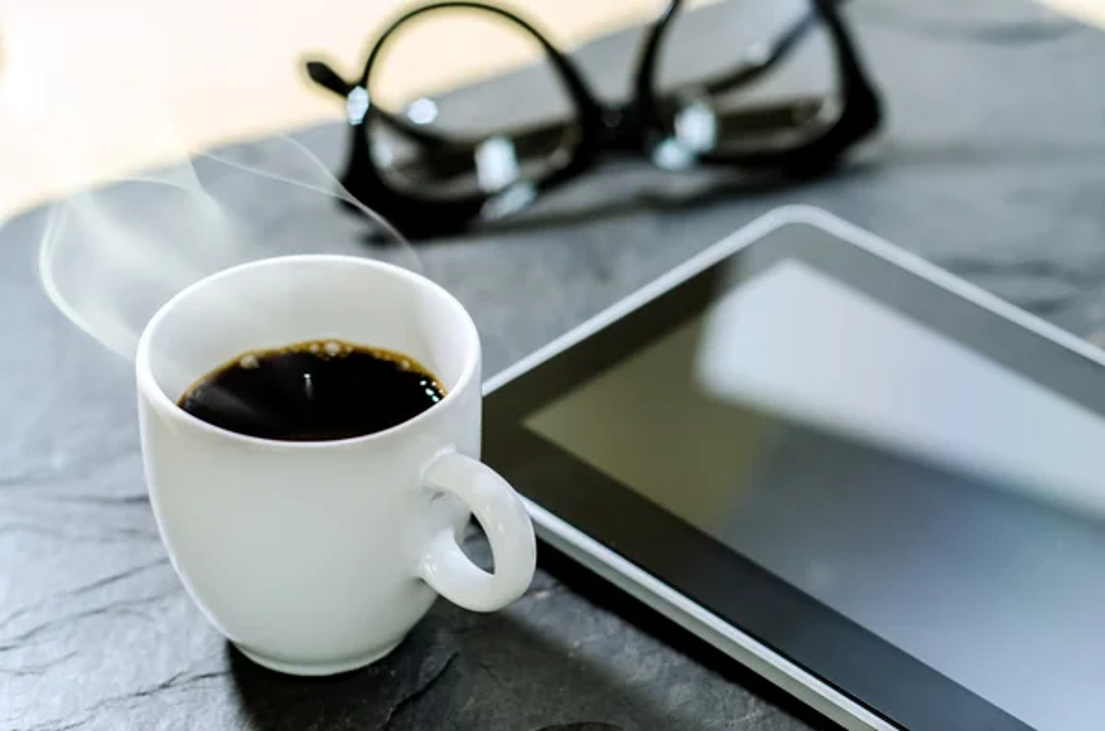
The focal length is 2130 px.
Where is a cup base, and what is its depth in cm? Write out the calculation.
Location: (317, 665)
Opposite edges: (245, 656), (398, 645)
Size in pixels = sqrt((398 - 245)^2 + (656 - 645)^2) = 153 px
Physical size: about 3.1 cm
Distance from the camera = focal length * physical size / size in pixels = 2130 * 3.1 / 153 = 43.2 cm
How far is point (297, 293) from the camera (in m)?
0.438
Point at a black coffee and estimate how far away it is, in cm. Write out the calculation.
Location: (314, 393)
Opposite edges: (181, 398), (441, 385)
Size in pixels = sqrt((441 - 181)^2 + (398 - 385)^2) = 260 px
Physical size: about 5.2 cm
Distance from the camera = focal length * physical size / size in pixels = 2130 * 5.2 / 260 = 42.6 cm
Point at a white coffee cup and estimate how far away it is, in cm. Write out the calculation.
Location: (336, 499)
Opposite edges: (240, 267), (395, 647)
Size in pixels = sqrt((395 - 240)^2 + (647 - 267)^2) = 410 px
Physical size: about 7.7 cm
Distance from the camera = focal length * physical size / size in pixels = 2130 * 7.7 / 410 = 40.0 cm
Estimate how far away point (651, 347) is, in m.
0.505
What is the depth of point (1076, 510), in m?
0.461
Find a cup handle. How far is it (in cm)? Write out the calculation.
Location: (496, 527)
Opposite edges: (466, 457), (492, 610)
Size in pixels = sqrt((492 - 466)^2 + (610 - 457)^2) = 155 px
Physical size: about 2.9 cm
Distance from the camera = focal length * physical size / size in pixels = 2130 * 2.9 / 155 = 39.9 cm
